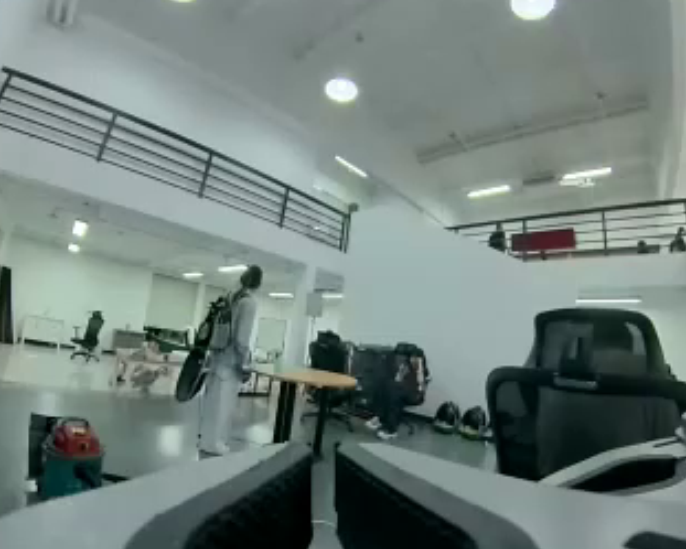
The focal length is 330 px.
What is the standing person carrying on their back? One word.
Bag
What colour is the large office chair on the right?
Black
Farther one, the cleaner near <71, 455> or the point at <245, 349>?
point at <245, 349>
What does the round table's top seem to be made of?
The round table's top seems to be made of wood.
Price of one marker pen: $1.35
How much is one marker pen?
One marker pen costs $1.35.
